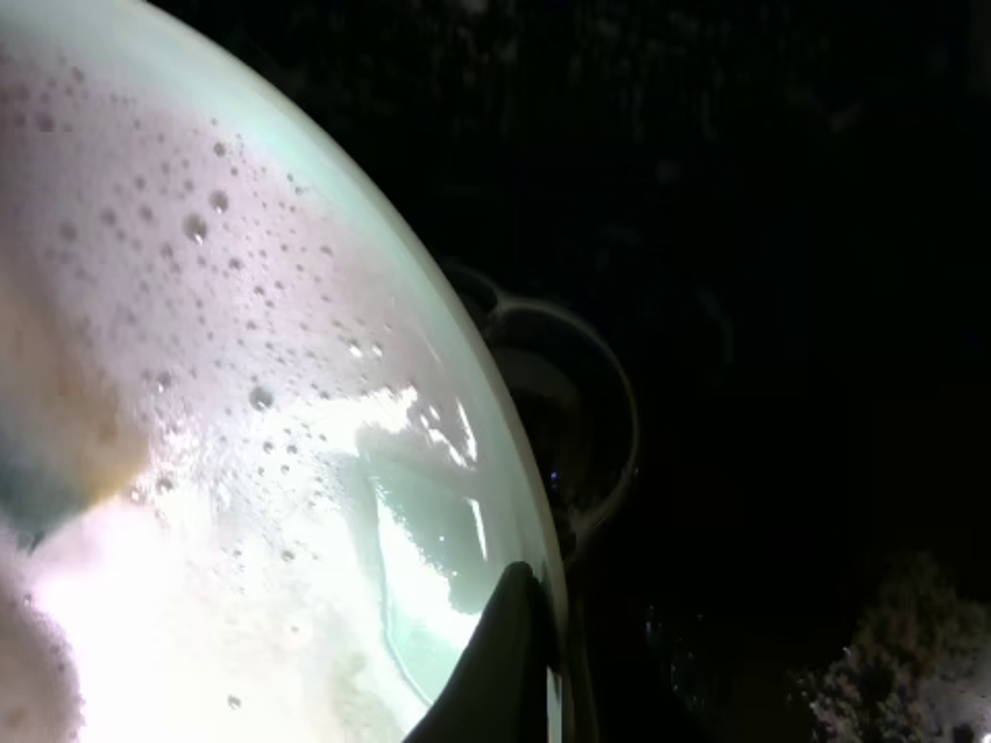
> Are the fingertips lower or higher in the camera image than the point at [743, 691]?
In the camera image, the fingertips appear higher than the point at [743, 691].
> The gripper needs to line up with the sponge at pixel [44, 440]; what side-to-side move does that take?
I'd say 8.1 cm left.
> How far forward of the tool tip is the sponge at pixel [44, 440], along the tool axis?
I'd say 2.2 cm.
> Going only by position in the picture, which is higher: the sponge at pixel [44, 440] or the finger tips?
The sponge at pixel [44, 440] is higher in the picture.
